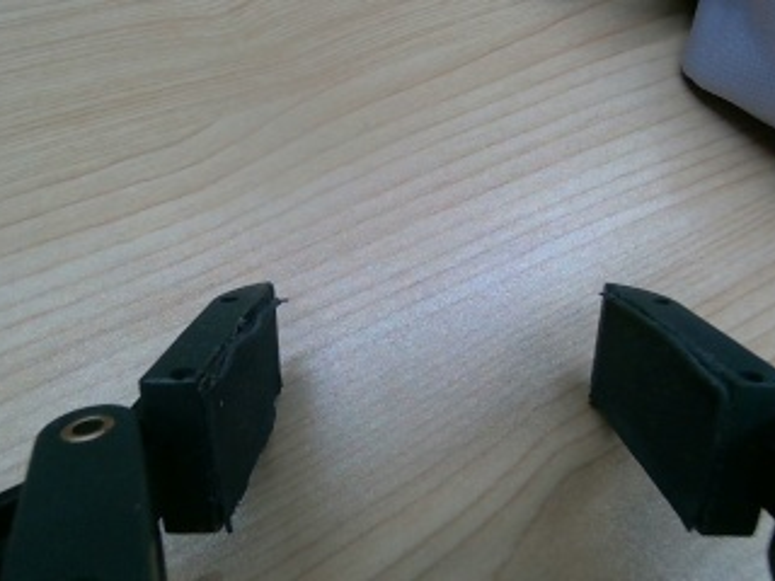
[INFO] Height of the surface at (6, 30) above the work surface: 0.0 centimeters
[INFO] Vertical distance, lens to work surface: 10.3 centimeters
